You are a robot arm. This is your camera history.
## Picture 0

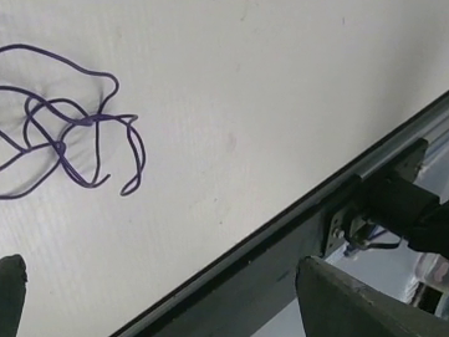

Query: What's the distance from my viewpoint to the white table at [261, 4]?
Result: About 32.0 cm
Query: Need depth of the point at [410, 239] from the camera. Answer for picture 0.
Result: About 56.2 cm
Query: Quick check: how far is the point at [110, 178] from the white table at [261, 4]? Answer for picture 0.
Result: About 14.5 cm
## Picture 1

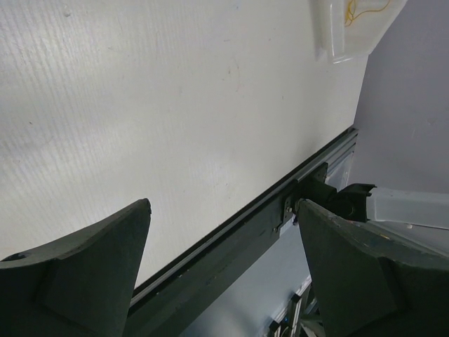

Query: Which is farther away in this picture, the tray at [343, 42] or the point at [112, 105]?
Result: The tray at [343, 42]
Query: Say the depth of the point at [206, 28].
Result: About 28.7 cm
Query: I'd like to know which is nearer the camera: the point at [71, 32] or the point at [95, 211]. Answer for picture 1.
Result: The point at [71, 32]
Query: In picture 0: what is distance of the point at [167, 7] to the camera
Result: About 26.6 cm
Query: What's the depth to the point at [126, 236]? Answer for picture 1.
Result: About 11.3 cm
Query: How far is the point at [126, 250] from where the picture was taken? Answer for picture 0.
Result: About 33.1 cm
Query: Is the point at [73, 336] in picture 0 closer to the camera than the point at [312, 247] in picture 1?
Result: No
